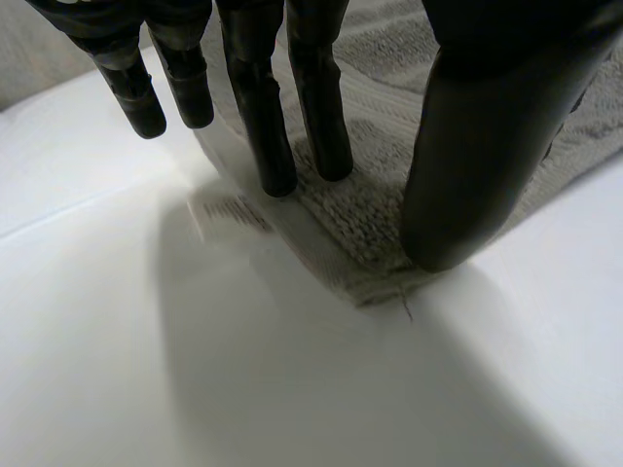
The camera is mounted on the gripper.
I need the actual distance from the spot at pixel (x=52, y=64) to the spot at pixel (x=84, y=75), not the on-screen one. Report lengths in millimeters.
Roughly 52 millimetres.
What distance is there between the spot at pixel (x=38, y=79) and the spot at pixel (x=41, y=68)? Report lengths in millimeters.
It comes to 19 millimetres.
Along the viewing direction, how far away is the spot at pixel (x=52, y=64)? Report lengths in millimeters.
Approximately 625 millimetres.
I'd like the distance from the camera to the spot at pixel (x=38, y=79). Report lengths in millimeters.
Roughly 629 millimetres from the viewpoint.
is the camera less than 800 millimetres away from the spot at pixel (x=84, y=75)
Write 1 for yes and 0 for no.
1
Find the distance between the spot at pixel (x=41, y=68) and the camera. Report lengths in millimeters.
Depth: 623 millimetres.
